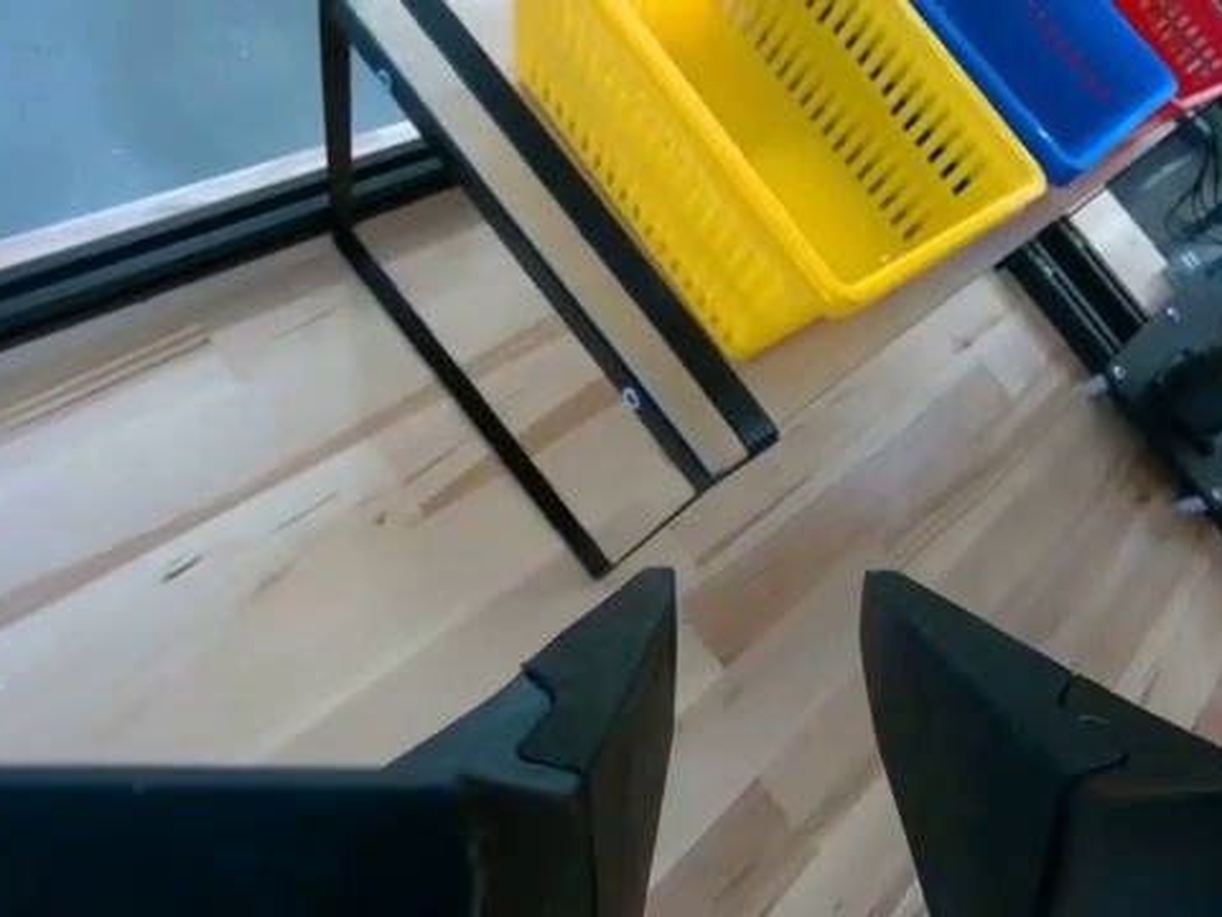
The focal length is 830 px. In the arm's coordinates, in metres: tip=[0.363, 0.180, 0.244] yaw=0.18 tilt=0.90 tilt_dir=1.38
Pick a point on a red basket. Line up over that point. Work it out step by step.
Red basket: at (1215, 54)
Spot straight below the gripper: (462, 788)
Error right in the picture ≈ 0.267 m
Error up in the picture ≈ 0.309 m
Picture right, in the arm's axes = (cos(yaw), sin(yaw)) = (cos(0.18), sin(0.18)) = (0.984, 0.179)
Picture up, in the arm's axes = (-sin(yaw), cos(yaw)) = (-0.179, 0.984)
Move = error right × picture right + error up × picture up = 0.267 × (0.984, 0.179) + 0.309 × (-0.179, 0.984) = (0.207, 0.352) m
New position = tip + move = (0.363, 0.180) + (0.207, 0.352) = (0.570, 0.532) m
Length of the move = √(0.207² + 0.352²) = 0.408 m
Lined up before moving (within 0.02 m)? 0.408 ≥ 0.02, so no
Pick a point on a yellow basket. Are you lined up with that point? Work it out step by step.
Yellow basket: at (800, 154)
Spot straight below the gripper: (462, 788)
Error right in the picture ≈ 0.070 m
Error up in the picture ≈ 0.211 m
Picture right, in the arm's axes = (cos(yaw), sin(yaw)) = (cos(0.18), sin(0.18)) = (0.984, 0.179)
Picture up, in the arm's axes = (-sin(yaw), cos(yaw)) = (-0.179, 0.984)
Move = error right × picture right + error up × picture up = 0.070 × (0.984, 0.179) + 0.211 × (-0.179, 0.984) = (0.031, 0.220) m
New position = tip + move = (0.363, 0.180) + (0.031, 0.220) = (0.394, 0.400) m
Length of the move = √(0.031² + 0.220²) = 0.222 m
Lined up (within 0.02 m)? 0.222 ≥ 0.02, so no
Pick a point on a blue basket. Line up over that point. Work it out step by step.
Blue basket: at (1073, 77)
Spot straight below the gripper: (462, 788)
Error right in the picture ≈ 0.208 m
Error up in the picture ≈ 0.301 m
Picture right, in the arm's axes = (cos(yaw), sin(yaw)) = (cos(0.18), sin(0.18)) = (0.984, 0.179)
Picture up, in the arm's axes = (-sin(yaw), cos(yaw)) = (-0.179, 0.984)
Move = error right × picture right + error up × picture up = 0.208 × (0.984, 0.179) + 0.301 × (-0.179, 0.984) = (0.151, 0.333) m
New position = tip + move = (0.363, 0.180) + (0.151, 0.333) = (0.514, 0.513) m
Length of the move = √(0.151² + 0.333²) = 0.366 m
Lined up before moving (within 0.02 m)? 0.366 ≥ 0.02, so no
